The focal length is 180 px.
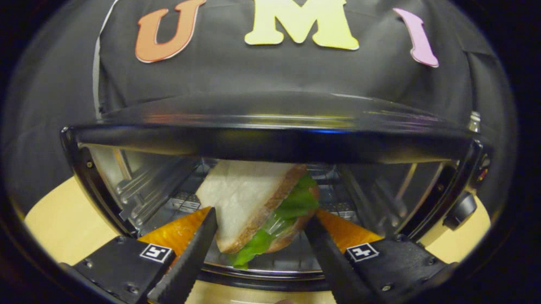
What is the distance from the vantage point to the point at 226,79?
0.448 m

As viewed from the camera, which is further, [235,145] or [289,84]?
[289,84]

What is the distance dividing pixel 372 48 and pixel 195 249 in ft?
2.252

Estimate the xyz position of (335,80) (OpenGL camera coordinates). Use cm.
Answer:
(20.0, 23.8, -45.5)

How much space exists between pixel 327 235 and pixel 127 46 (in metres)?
0.819

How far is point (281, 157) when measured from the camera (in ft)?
0.227

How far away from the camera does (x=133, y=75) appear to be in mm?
420

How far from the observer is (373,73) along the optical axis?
44.0 centimetres

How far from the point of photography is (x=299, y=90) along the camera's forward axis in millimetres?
463

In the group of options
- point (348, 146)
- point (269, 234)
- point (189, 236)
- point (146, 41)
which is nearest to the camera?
point (348, 146)

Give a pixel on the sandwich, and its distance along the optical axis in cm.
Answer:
(259, 204), 11.7 cm

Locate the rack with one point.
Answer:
[267, 263]

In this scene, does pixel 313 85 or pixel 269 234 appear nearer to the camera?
pixel 269 234

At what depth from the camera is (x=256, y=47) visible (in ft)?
1.378

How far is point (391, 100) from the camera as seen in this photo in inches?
18.62

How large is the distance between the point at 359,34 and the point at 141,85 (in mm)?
785

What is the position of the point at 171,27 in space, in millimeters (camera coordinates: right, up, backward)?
(-324, 475, -365)

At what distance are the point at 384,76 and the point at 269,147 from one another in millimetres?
611

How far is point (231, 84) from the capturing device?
45.4 cm
